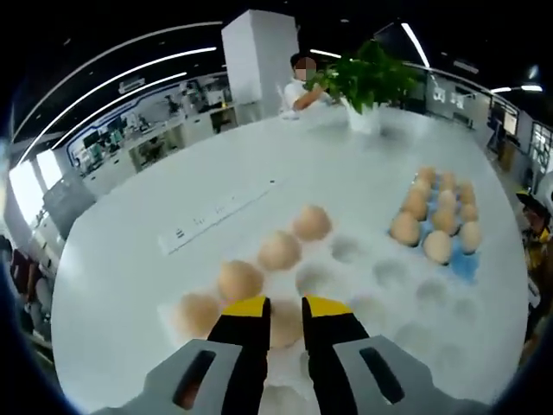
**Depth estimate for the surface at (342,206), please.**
28.2 centimetres

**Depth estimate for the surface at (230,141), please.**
66.2 centimetres

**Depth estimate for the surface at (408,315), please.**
11.3 centimetres

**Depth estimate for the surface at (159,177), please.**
49.9 centimetres

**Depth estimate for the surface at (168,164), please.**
58.5 centimetres

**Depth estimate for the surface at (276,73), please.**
253.0 centimetres

